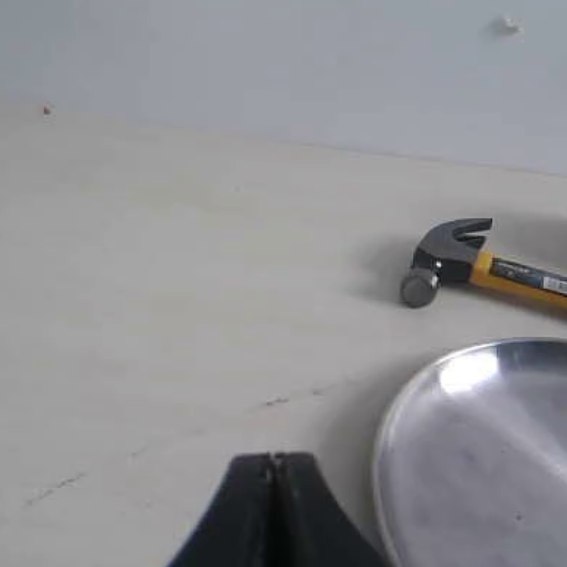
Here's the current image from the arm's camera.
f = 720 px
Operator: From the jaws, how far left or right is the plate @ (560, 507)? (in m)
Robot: right: 0.140 metres
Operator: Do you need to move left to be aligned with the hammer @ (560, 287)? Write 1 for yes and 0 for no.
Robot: 0
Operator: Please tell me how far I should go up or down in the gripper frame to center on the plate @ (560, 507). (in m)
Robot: down: 0.136 metres
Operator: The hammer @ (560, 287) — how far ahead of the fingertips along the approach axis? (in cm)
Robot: 35.7 centimetres
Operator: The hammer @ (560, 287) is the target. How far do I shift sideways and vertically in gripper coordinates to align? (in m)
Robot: right: 0.195 metres, then down: 0.080 metres
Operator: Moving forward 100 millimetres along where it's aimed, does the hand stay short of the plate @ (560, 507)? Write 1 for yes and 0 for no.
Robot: 1
